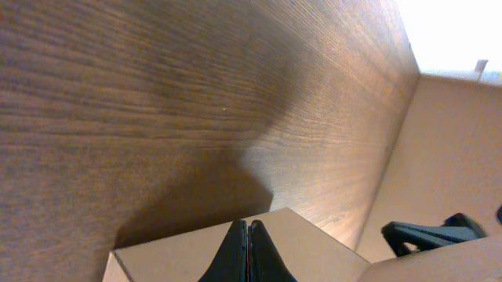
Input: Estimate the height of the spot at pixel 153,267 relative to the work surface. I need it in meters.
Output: It's 0.033 m up.
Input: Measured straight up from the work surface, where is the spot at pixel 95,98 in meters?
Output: It's 0.000 m up.
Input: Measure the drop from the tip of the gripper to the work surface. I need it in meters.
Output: The tips are 0.087 m up.
